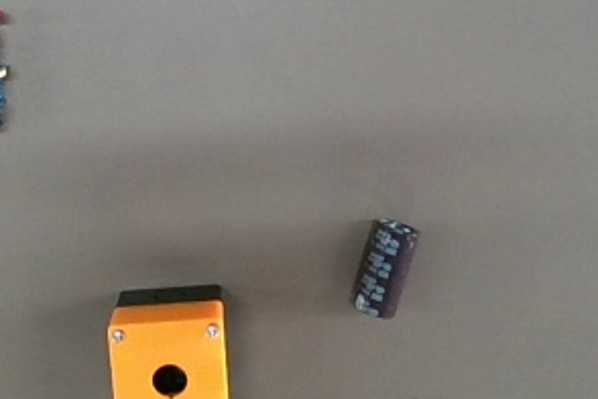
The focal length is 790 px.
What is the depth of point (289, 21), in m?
0.52
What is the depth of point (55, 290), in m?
0.55
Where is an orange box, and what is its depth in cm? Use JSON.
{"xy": [163, 332], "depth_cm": 48.9}
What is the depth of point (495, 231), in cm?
55.1
